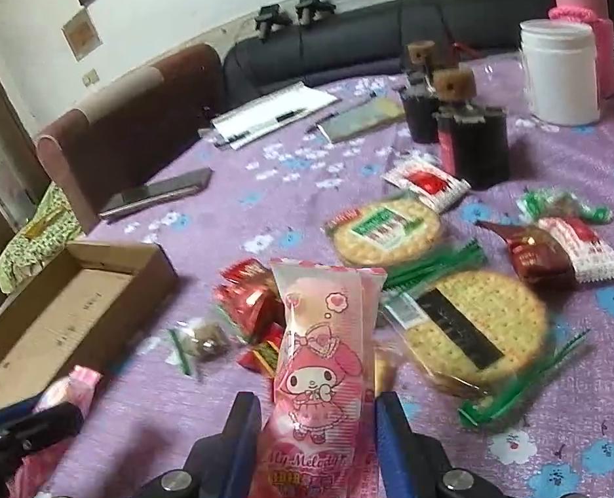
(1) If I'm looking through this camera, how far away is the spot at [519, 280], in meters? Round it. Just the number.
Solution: 0.20
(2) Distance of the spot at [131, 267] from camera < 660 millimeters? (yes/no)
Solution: Yes
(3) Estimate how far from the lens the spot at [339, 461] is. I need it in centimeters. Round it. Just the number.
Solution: 10
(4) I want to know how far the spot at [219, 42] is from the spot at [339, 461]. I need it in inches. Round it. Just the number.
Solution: 82
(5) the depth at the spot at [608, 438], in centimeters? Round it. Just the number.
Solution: 12
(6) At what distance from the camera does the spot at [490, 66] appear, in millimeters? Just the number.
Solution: 399
